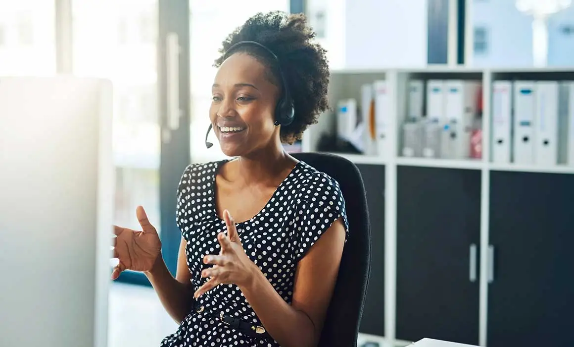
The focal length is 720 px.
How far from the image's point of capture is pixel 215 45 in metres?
4.38

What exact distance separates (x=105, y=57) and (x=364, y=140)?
2257 mm

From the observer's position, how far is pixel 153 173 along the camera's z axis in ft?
15.9

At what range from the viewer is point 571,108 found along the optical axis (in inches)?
112

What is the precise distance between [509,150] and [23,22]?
362 cm

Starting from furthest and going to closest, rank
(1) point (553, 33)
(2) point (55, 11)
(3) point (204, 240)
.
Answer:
(2) point (55, 11), (1) point (553, 33), (3) point (204, 240)

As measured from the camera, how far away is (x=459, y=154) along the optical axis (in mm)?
3107

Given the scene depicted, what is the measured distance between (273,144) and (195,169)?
0.21 meters

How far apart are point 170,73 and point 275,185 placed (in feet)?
9.37

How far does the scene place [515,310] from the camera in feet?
9.62

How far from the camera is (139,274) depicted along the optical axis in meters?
4.51

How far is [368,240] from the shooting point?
4.73ft

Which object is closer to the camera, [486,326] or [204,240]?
[204,240]

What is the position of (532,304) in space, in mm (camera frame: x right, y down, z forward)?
(990, 528, 2889)

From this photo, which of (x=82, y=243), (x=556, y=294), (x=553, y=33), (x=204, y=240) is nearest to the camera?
(x=82, y=243)

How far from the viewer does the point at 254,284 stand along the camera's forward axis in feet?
4.03

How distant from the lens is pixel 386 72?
3.16 metres

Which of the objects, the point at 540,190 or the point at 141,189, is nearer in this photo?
the point at 540,190

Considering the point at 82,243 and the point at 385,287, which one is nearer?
the point at 82,243

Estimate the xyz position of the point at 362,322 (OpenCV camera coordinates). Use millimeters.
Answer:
(346, 682, 3285)

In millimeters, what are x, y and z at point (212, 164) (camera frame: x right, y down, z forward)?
(-168, -19, 1613)

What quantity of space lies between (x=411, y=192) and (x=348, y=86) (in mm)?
651

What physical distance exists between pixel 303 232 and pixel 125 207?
3942 millimetres
